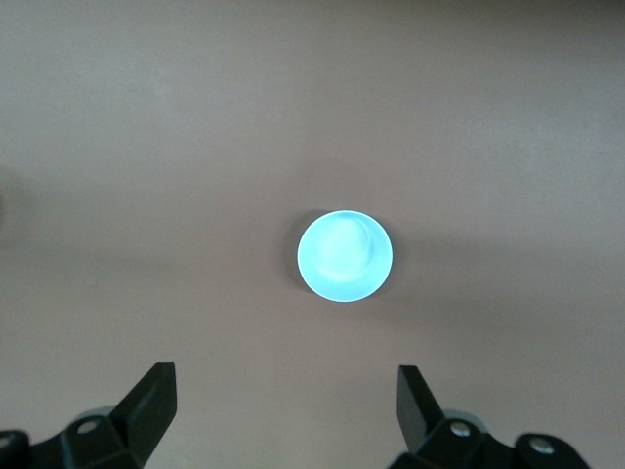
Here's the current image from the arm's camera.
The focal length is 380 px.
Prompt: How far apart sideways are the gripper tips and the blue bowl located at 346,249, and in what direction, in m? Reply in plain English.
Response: Measured left/right from the fingertips, the blue bowl located at 346,249 sits 0.057 m to the right.

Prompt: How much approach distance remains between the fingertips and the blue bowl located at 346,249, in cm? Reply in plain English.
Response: Counting only the direction the gripper points, the blue bowl located at 346,249 is ahead of the jaw tips by 35.6 cm.

